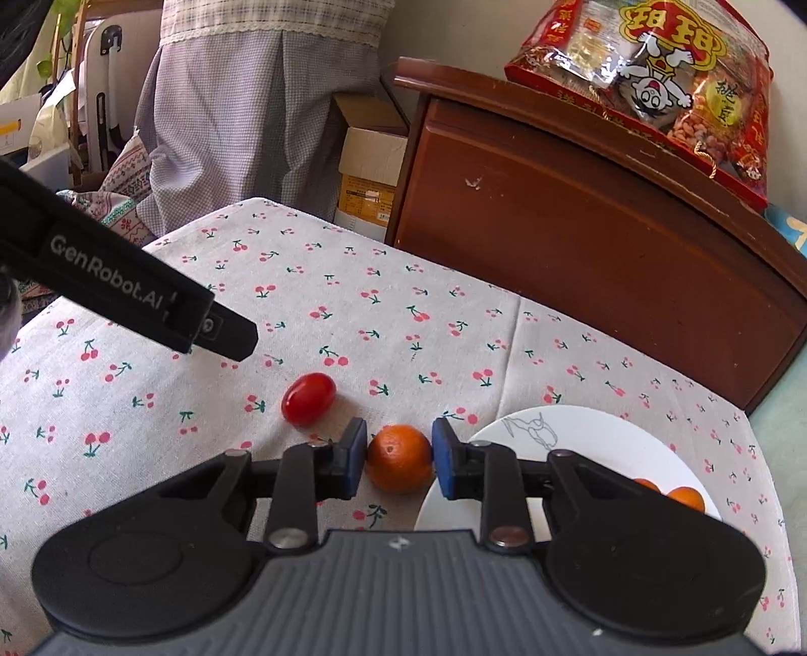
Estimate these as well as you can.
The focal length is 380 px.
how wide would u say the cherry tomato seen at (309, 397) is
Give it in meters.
approximately 0.021 meters
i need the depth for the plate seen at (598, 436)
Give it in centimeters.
approximately 18.8 centimeters
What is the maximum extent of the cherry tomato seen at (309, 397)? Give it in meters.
approximately 0.029 meters
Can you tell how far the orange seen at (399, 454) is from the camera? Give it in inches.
approximately 5.8 inches
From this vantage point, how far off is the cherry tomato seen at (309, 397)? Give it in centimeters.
approximately 16.8 centimeters
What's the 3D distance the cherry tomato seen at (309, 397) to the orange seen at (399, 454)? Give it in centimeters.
approximately 5.1 centimeters
